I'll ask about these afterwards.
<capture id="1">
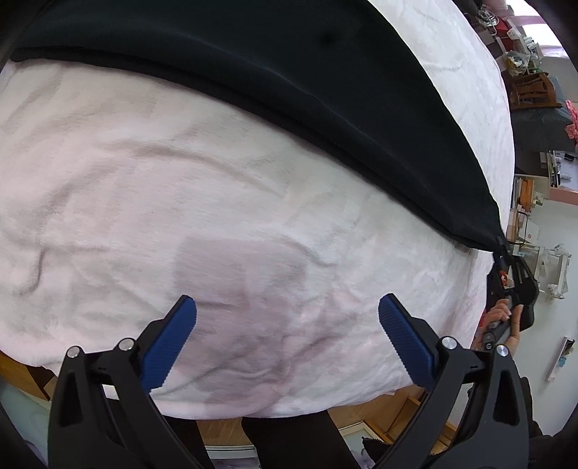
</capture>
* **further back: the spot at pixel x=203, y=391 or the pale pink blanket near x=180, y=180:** the spot at pixel x=203, y=391
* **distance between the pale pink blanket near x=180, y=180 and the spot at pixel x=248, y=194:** 0.05 metres
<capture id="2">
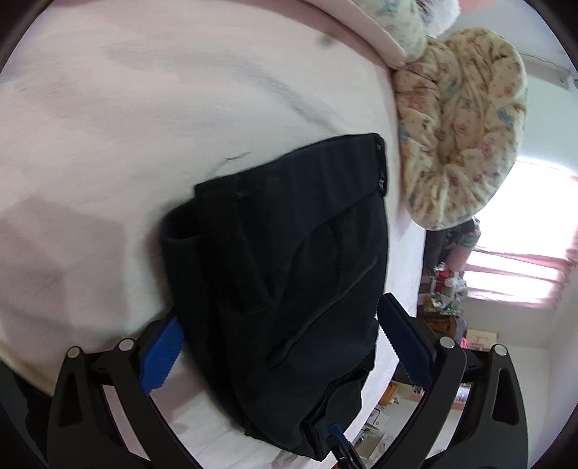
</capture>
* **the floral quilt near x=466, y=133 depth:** 0.31 metres
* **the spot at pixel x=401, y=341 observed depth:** 0.08 metres
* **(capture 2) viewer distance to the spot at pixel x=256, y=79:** 0.11 metres
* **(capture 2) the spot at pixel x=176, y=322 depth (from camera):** 0.09 metres
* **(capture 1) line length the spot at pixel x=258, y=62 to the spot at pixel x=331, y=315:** 0.22 metres
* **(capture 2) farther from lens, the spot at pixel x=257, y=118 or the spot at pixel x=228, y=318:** the spot at pixel x=257, y=118
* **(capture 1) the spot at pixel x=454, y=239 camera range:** 0.27 metres
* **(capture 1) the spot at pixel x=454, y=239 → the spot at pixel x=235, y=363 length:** 0.33 metres
